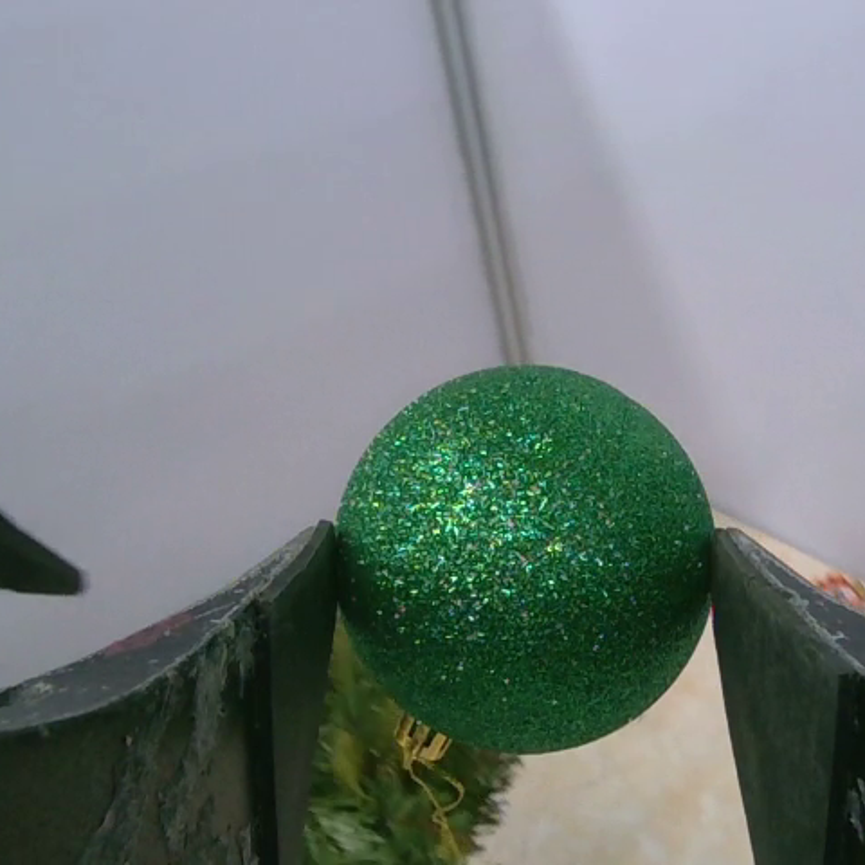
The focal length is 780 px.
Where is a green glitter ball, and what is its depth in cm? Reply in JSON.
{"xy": [525, 518], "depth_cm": 12.6}
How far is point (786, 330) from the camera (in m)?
0.708
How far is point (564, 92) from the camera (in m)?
0.763
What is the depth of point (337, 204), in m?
0.792
